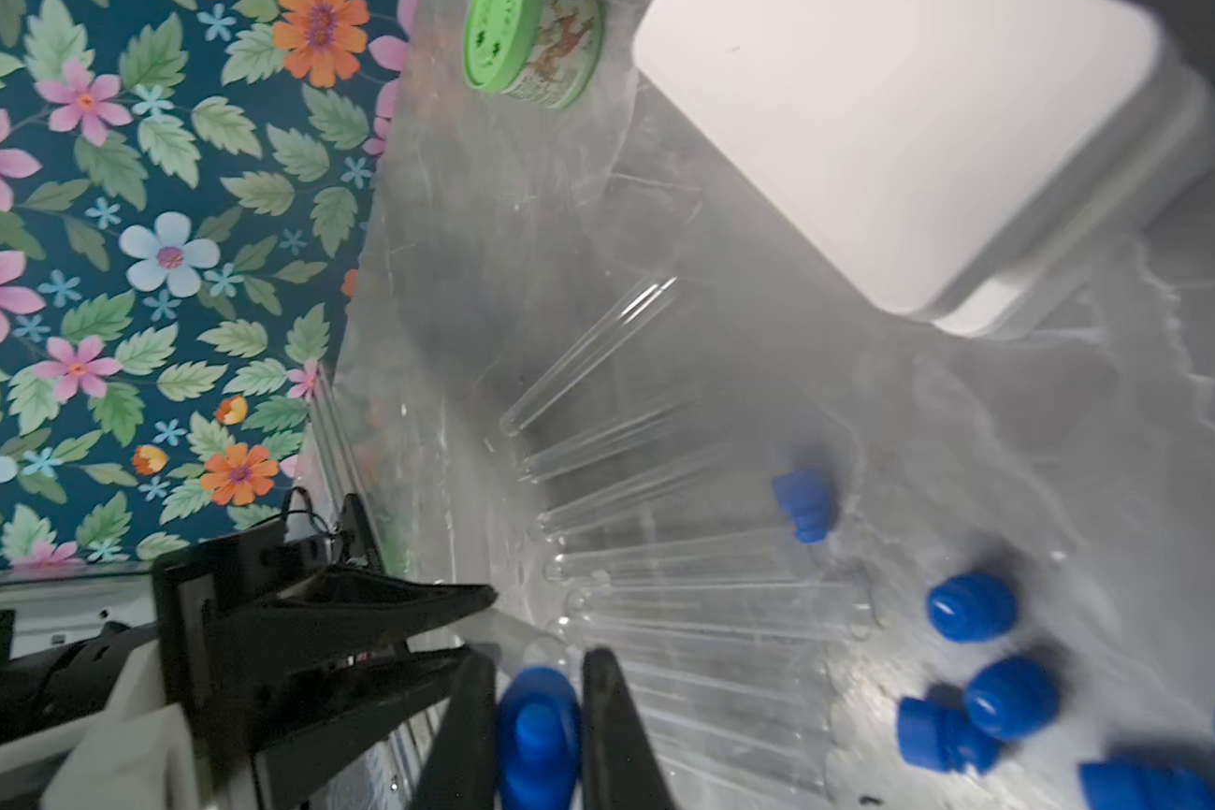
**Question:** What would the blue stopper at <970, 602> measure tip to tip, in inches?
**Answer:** 0.8

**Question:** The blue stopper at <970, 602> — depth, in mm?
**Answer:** 155

